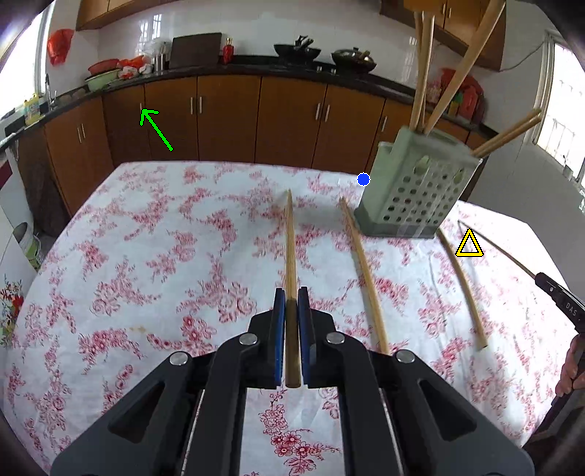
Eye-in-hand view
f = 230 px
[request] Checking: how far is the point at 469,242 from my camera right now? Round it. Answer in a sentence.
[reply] As far as I can tell, the point at 469,242 is 30 cm from the camera.
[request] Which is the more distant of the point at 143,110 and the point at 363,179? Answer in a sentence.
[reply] Of the two, the point at 143,110 and the point at 363,179, the farther is the point at 143,110.
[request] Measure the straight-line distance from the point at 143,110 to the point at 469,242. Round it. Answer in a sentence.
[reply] The point at 469,242 lies at a distance from the point at 143,110 of about 166 cm.
